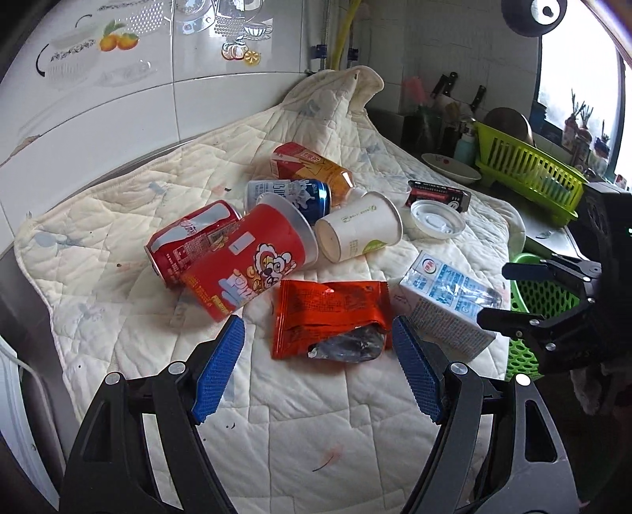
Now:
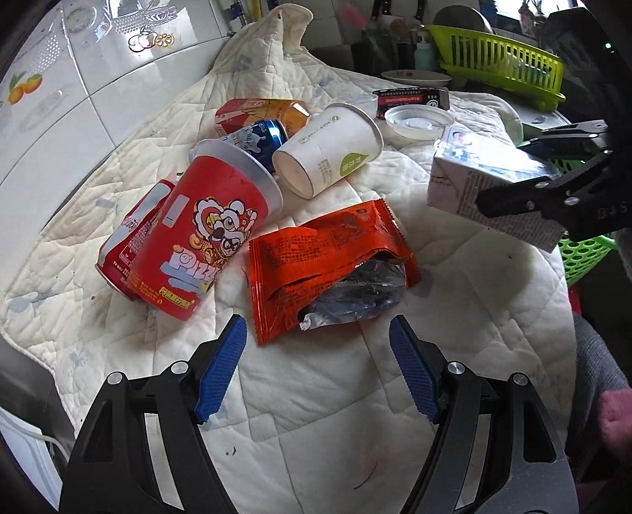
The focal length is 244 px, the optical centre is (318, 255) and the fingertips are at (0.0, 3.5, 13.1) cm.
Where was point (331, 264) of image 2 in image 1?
[339, 321]
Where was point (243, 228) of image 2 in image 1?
[284, 272]
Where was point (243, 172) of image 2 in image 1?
[297, 232]
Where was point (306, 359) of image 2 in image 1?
[303, 376]
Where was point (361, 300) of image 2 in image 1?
[351, 349]
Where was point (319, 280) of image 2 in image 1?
[329, 328]
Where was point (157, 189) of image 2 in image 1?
[217, 207]
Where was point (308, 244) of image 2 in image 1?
[326, 300]
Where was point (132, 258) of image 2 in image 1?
[183, 257]
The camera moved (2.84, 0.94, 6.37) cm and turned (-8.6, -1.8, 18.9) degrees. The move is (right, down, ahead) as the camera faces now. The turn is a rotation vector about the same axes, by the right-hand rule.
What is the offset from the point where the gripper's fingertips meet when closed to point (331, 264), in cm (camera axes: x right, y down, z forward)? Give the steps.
In image 1: (339, 321)
Lens distortion: small
Corrected for the turn = (339, 321) rotated by (8.6, 1.8, -18.9) degrees = (360, 273)
Parallax in x = 360 − 331 = 29 px
Pixels from centre = 360 − 318 = 42 px
Depth = (focal length × move right − pixels from centre × move ahead) / parallax = (244 × 2.84 − 42 × 6.37) / 29 = (692.96 − 267.54) / 29 = 425.42 / 29 = 14.7 cm
Right of the camera = (x − centre x) × depth / focal length = (331 − 318) × 14.7 / 244 = 0.8 cm
Down from the camera = (y − centre y) × depth / focal length = (264 − 255) × 14.7 / 244 = 0.5 cm
Offset = (right, down, depth) − fingertips = (0.8, 0.5, 14.7) − (0.0, 3.5, 13.1) = (0.8, -3.0, 1.6) cm
Is that point where the fingertips would close? no
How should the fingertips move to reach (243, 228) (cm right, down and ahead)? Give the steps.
In image 1: (284, 272)
Lens distortion: small
Corrected for the turn = (284, 272) rotated by (8.6, 1.8, -18.9) degrees = (293, 245)
Parallax in x = 293 − 243 = 50 px
Pixels from centre = 293 − 318 = -25 px
Depth = (focal length × move right − pixels from centre × move ahead) / parallax = (244 × 2.84 − (-25) × 6.37) / 50 = (692.96 − (-159.25)) / 50 = 852.21 / 50 = 17.0 cm
Right of the camera ≈ -5.4 cm
Down from the camera ≈ -2.0 cm
Offset = (right, down, depth) − fingertips = (-5.4, -2.0, 17.0) − (0.0, 3.5, 13.1) = (-5.4, -5.5, 3.9) cm
Is that point where the fingertips would close? no
